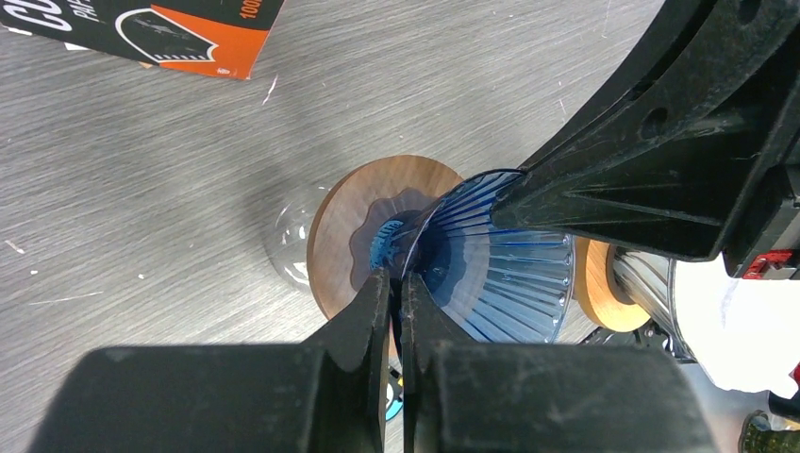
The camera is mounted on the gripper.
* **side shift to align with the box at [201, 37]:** Left: 106 mm.
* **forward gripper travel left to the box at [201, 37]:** 140 mm.
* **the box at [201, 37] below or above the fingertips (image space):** Above.
